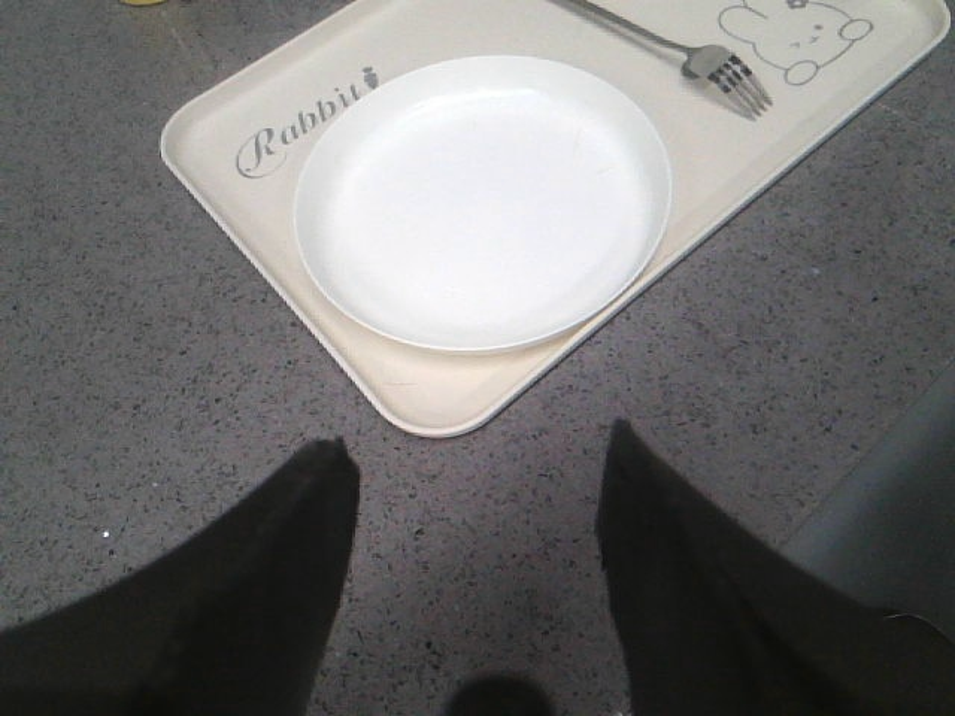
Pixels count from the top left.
Judging by the image, how wide do you think the plate at pixel (x=485, y=200) is, in cm? Use a full sentence. Answer: The physical width of the plate at pixel (x=485, y=200) comes out to 18.3 cm.
Please tell me the depth of the fork at pixel (x=714, y=63) as seen from the camera. Use cm. Use a full sentence. Answer: From the lens, the fork at pixel (x=714, y=63) is about 40.4 cm away.
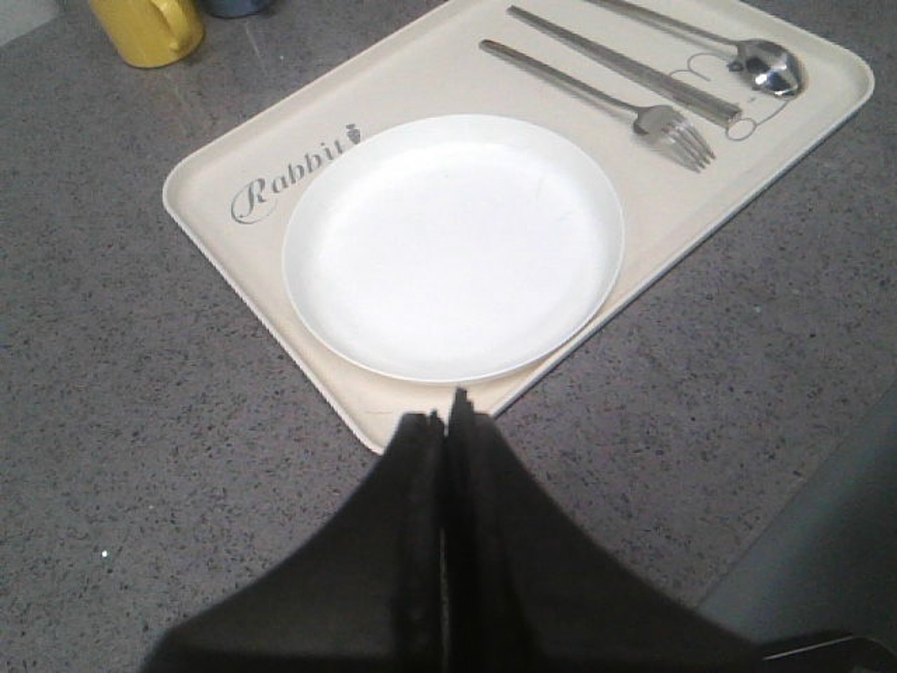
Please tell me the depth of the fork at pixel (x=662, y=125) as seen from the camera. Use cm. Use a full sentence. Answer: From the lens, the fork at pixel (x=662, y=125) is about 42.1 cm away.
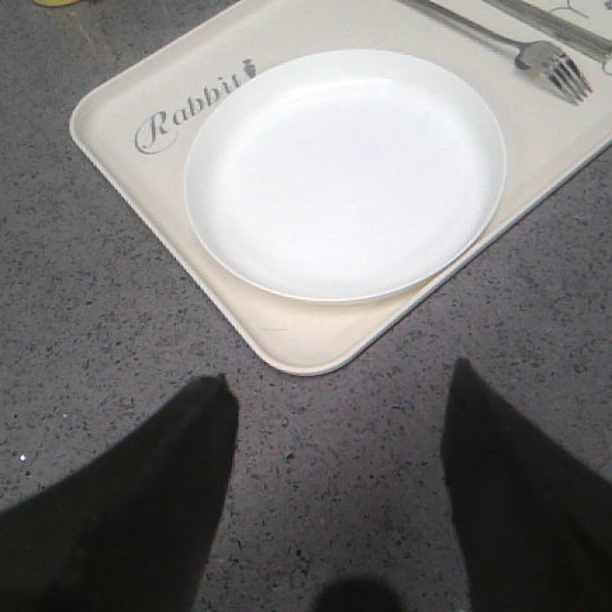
Please tell me the depth of the fork at pixel (x=541, y=58) as seen from the camera. Use cm. Use a full sentence. Answer: From the lens, the fork at pixel (x=541, y=58) is about 39.8 cm away.
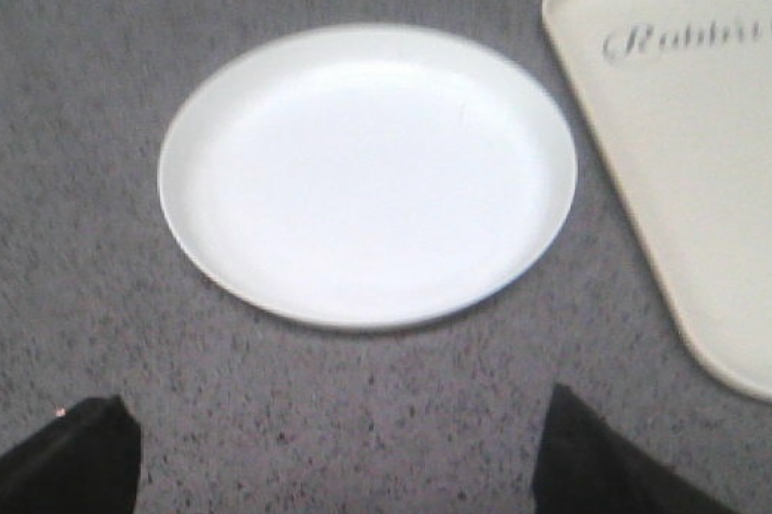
Please tell me the depth of the plate at pixel (x=369, y=175) as seen from the camera. Use cm. Use a full sentence. Answer: From the lens, the plate at pixel (x=369, y=175) is about 34.4 cm away.
